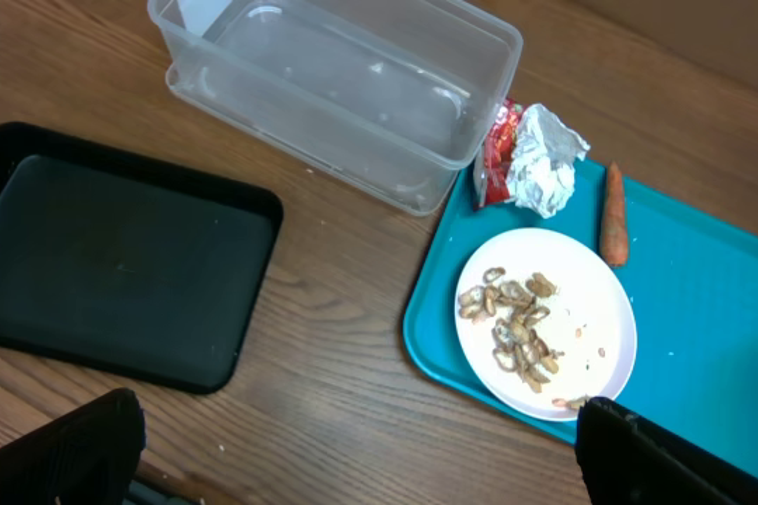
Is the plate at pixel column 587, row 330 less than 20cm from the gripper's fingertips? no
